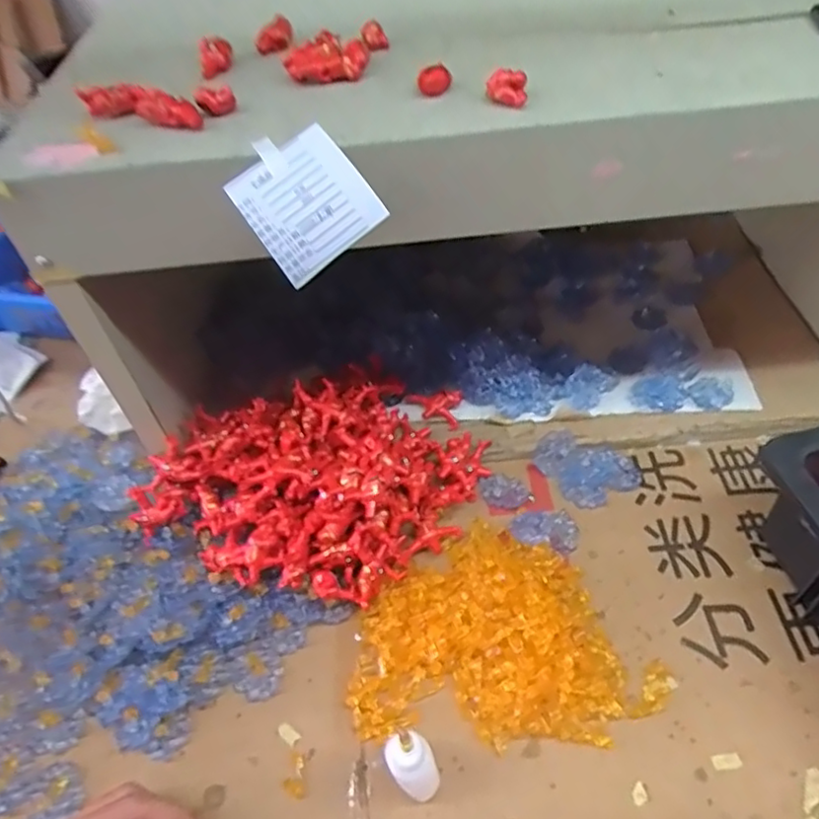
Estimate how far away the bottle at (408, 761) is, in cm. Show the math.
Opposite edges: (394, 734), (428, 801)
Real size ≈ 4.1 cm
Apparent size = √((428 − 394)² + (801 − 734)²) = 75 px
Focal length ≈ 630 px
Depth = focal length × real size / apparent size = 630 × 4.1 / 75 = 34.4 cm
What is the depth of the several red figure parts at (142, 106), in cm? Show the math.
Opposite edges: (77, 96), (201, 113)
Real size ≈ 6.7 cm
Apparent size = √((201 − 77)² + (113 − 96)²) = 125 px
Depth = focal length × real size / apparent size = 630 × 6.7 / 125 = 33.8 cm
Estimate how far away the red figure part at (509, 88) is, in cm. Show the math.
Opposite edges: (485, 87), (526, 87)
Real size ≈ 2.1 cm
Apparent size = 526 − 485 = 41 px
Depth = focal length × real size / apparent size = 630 × 2.1 / 41 = 32.3 cm
